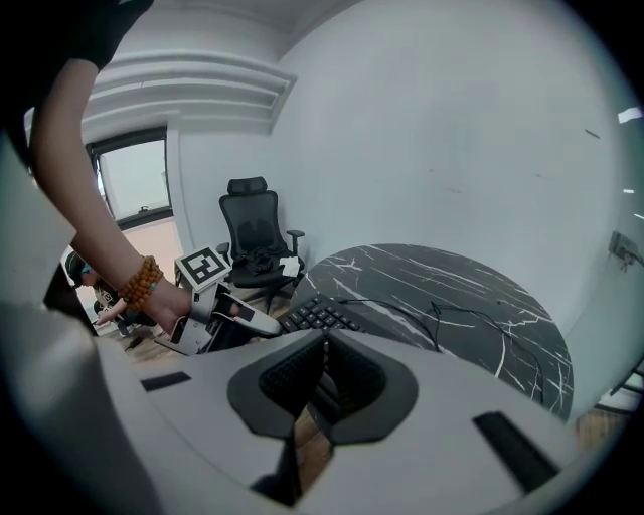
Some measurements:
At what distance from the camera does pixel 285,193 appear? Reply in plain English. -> Its depth is about 140.0 cm.
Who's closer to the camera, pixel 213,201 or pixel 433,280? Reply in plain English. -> It's pixel 433,280.
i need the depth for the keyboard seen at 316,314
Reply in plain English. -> 30.2 cm or so.
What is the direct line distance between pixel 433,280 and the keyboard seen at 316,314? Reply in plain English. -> Just about 37.3 cm.
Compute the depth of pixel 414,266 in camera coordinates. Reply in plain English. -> About 49.8 cm from the camera.
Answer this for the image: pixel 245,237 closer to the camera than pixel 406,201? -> no
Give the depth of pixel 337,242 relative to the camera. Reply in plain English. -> Pixel 337,242 sits about 110.3 cm away.
